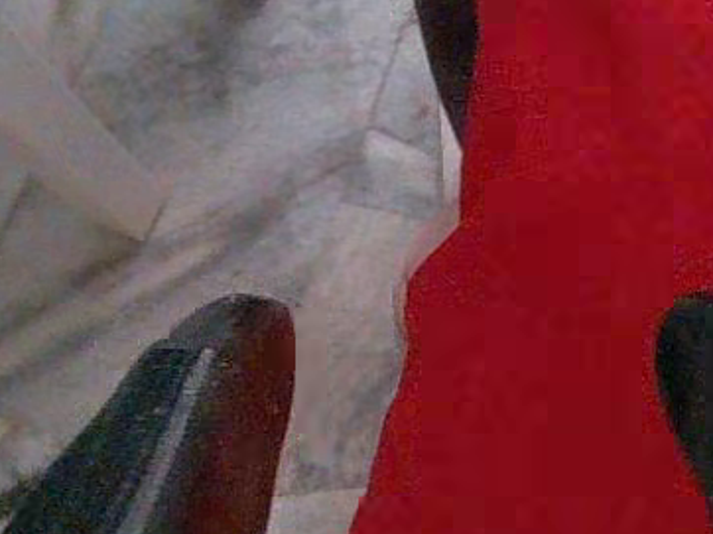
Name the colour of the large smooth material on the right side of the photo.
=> The large material on the right is red.
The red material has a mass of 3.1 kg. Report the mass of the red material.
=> The red material has a mass of 3.1 kg.
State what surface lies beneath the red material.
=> A marble-patterned surface.
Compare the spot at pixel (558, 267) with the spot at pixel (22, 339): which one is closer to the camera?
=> the spot at pixel (558, 267)
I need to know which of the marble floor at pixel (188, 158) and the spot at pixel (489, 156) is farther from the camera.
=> the marble floor at pixel (188, 158)
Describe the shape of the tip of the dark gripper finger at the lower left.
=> The tip of the dark finger is rounded.
